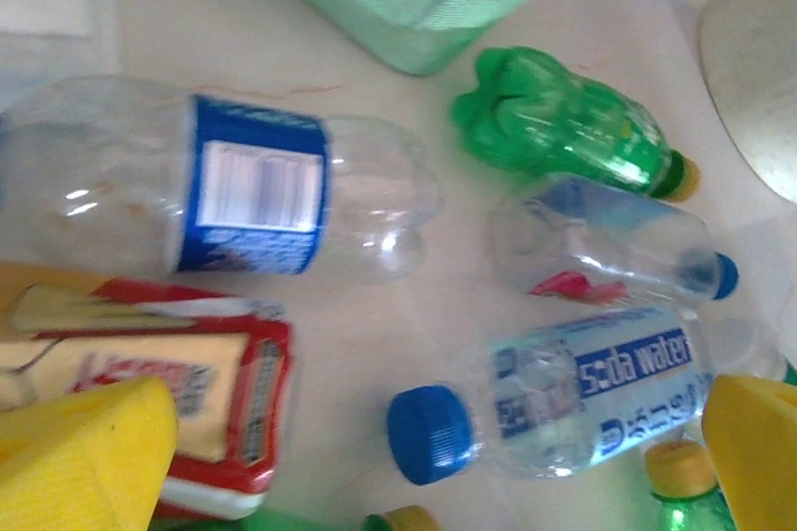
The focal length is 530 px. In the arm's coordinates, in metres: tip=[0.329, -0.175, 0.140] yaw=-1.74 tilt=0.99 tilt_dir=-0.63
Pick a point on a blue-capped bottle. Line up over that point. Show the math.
Blue-capped bottle: pixel (137, 178)
Spot straight below the gripper: (248, 417)
Offset right in the picture ≈ -0.053 m
Offset up in the picture ≈ 0.058 m
Picture right, in the arm's axes = (cos(yaw), sin(yaw)) = (cos(-1.74), sin(-1.74)) = (-0.168, -0.986)
Picture up, in the arm's axes = (-sin(yaw), cos(yaw)) = (0.986, -0.168)
Move = offset right · picture right + offset up · picture up = -0.053 · (-0.168, -0.986) + 0.058 · (0.986, -0.168) = (0.066, 0.043) m
New position = tip + move = (0.329, -0.175) + (0.066, 0.043) = (0.395, -0.132) m
Length of the move = √(0.066² + 0.043²) = 0.079 m
Lined up before the move (within 0.02 m)? 0.079 ≥ 0.02, so no
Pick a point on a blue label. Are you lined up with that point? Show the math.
Blue label: pixel (257, 207)
Spot straight below the gripper: (248, 417)
Offset right in the picture ≈ -0.020 m
Offset up in the picture ≈ 0.056 m
Picture right, in the arm's axes = (cos(yaw), sin(yaw)) = (cos(-1.74), sin(-1.74)) = (-0.168, -0.986)
Picture up, in the arm's axes = (-sin(yaw), cos(yaw)) = (0.986, -0.168)
Move = offset right · picture right + offset up · picture up = -0.020 · (-0.168, -0.986) + 0.056 · (0.986, -0.168) = (0.059, 0.010) m
New position = tip + move = (0.329, -0.175) + (0.059, 0.010) = (0.388, -0.165) m
Length of the move = √(0.059² + 0.010²) = 0.060 m
Lined up (within 0.02 m)? 0.060 ≥ 0.02, so no
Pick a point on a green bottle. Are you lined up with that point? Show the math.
Green bottle: pixel (534, 117)
Spot straight below the gripper: (248, 417)
Offset right in the picture ≈ 0.100 m
Offset up in the picture ≈ 0.130 m
Picture right, in the arm's axes = (cos(yaw), sin(yaw)) = (cos(-1.74), sin(-1.74)) = (-0.168, -0.986)
Picture up, in the arm's axes = (-sin(yaw), cos(yaw)) = (0.986, -0.168)
Move = offset right · picture right + offset up · picture up = 0.100 · (-0.168, -0.986) + 0.130 · (0.986, -0.168) = (0.111, -0.120) m
New position = tip + move = (0.329, -0.175) + (0.111, -0.120) = (0.440, -0.295) m
Length of the move = √(0.111² + (-0.120)²) = 0.163 m
Lined up (within 0.02 m)? 0.163 ≥ 0.02, so no
